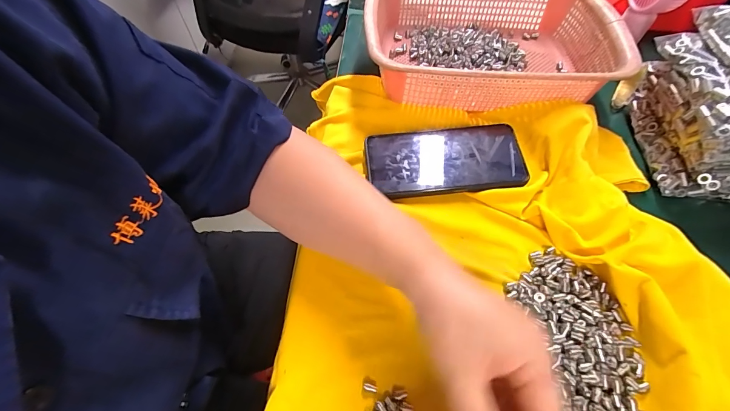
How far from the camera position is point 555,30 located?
0.484 metres

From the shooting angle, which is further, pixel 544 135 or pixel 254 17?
pixel 254 17

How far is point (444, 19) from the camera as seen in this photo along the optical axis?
1.620 feet

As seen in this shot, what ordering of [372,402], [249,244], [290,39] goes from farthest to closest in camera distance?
[290,39]
[249,244]
[372,402]

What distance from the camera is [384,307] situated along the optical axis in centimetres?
28.8

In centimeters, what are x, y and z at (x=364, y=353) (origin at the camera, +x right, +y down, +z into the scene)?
(0.0, 11.6, 26.5)

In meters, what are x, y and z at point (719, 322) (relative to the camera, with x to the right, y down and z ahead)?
(0.288, 0.095, 0.274)

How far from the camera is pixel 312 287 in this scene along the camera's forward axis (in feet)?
0.950

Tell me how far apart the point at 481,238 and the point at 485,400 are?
165mm

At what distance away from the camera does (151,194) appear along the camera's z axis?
0.191 metres

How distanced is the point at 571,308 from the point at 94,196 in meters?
0.339

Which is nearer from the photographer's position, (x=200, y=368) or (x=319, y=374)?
(x=319, y=374)

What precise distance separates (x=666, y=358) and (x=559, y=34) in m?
0.429

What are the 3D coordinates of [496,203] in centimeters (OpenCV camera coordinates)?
(13.1, -0.2, 33.7)

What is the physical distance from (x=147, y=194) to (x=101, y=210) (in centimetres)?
2.3

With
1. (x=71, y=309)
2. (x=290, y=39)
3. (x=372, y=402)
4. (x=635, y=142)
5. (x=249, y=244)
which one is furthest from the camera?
(x=290, y=39)

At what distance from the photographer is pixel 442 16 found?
0.491m

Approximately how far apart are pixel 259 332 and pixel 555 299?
0.331 metres

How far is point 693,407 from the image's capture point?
22.9 centimetres

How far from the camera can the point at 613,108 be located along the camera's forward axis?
0.426 meters

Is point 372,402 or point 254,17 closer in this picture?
point 372,402

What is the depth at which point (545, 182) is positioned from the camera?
355 mm

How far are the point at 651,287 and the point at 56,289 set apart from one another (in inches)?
15.29
